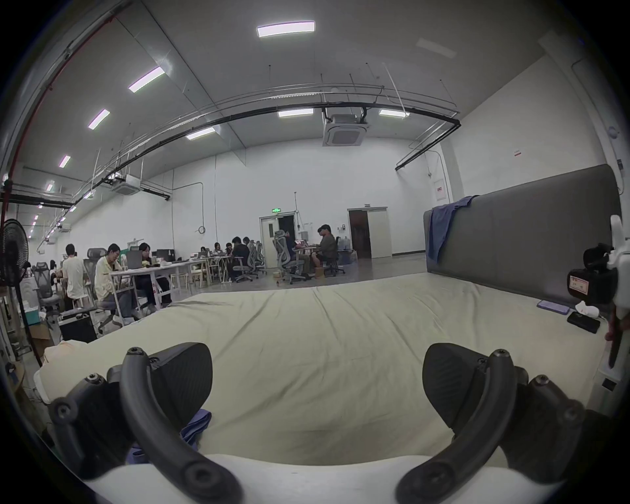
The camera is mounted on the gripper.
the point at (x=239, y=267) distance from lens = 463.5 centimetres.
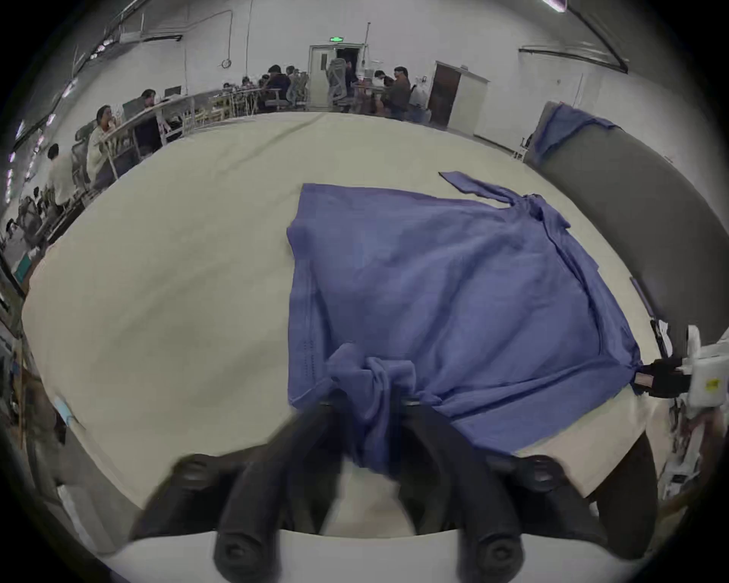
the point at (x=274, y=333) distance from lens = 14.9 centimetres.
